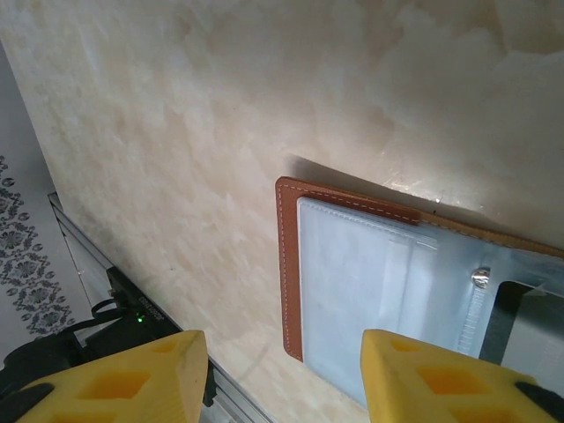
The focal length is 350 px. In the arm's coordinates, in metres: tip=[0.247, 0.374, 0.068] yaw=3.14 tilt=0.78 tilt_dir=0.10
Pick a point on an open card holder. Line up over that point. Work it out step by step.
Open card holder: at (352, 264)
Going straight down, the gripper lands at: (371, 272)
Gap right in the picture ~ -0.007 m
Gap up in the picture ~ -0.001 m
Picture right, in the arm's axes = (cos(yaw), sin(yaw)) = (cos(3.14), sin(3.14)) = (-1.000, 0.002)
Picture up, in the arm's axes = (-sin(yaw), cos(yaw)) = (-0.002, -1.000)
Move = gap right * picture right + gap up * picture up = -0.007 * (-1.000, 0.002) + (-0.001) * (-0.002, -1.000) = (0.007, 0.001) m
Target = tip + move = (0.247, 0.374) + (0.007, 0.001) = (0.254, 0.375) m
Distance to move = sqrt(0.007**2 + 0.001**2) = 0.007 m
Lined up already (within 0.02 m)? 0.007 < 0.02, so yes
